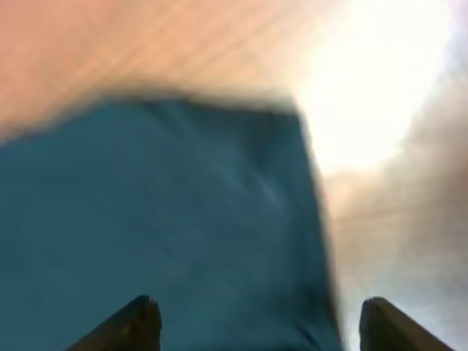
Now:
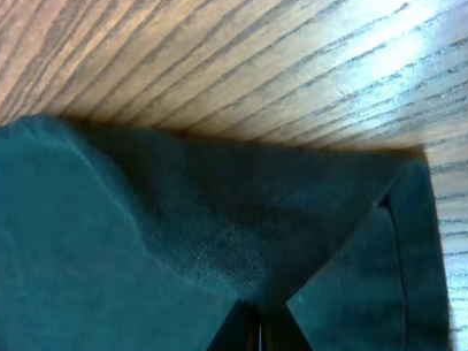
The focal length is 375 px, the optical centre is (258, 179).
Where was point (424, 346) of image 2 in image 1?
[316, 312]
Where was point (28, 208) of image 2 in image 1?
out of view
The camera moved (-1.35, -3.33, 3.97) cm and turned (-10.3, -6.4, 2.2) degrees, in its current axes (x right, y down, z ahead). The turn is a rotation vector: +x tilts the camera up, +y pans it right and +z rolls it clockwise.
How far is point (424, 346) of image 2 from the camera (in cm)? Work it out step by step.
In image 1: (316, 312)
Lens distortion: small
With the camera's turn undone = (316, 312) rotated by (10.3, 6.4, -2.2) degrees = (360, 239)
Shift in y = 239 - 346 = -107 px
Pixels from centre = 239 - 179 = 60 px
Depth = (focal length · move down - pixels from centre · move ahead) / shift = (375 · (-3.33) - 60 · 3.97) / (-107) = (-1248.75 - 238.2) / (-107) = -1486.95 / (-107) = 13.9 cm
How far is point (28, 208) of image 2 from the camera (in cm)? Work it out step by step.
In image 1: out of view, so can't triangulate
Depth by eye ≈ 24.4 cm
